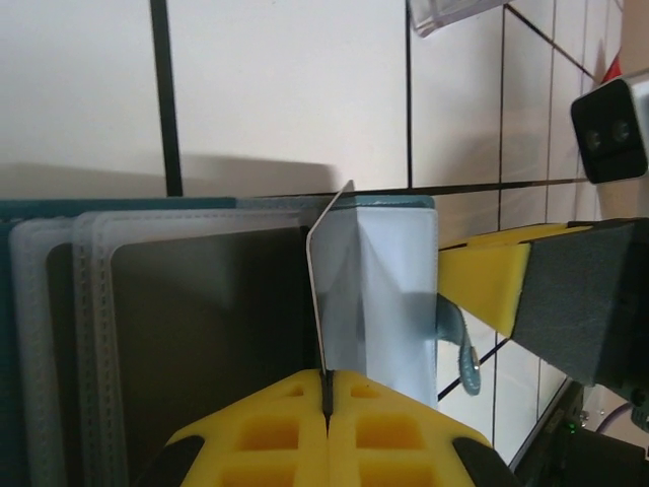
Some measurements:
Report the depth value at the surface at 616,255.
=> approximately 136 mm
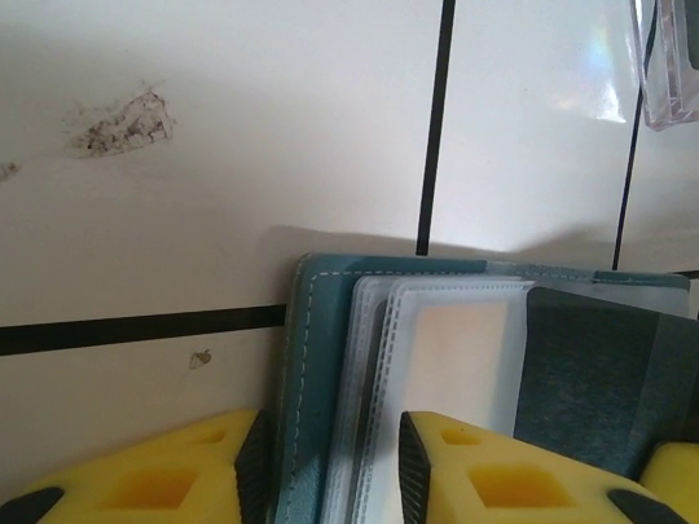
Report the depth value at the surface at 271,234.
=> approximately 89 mm
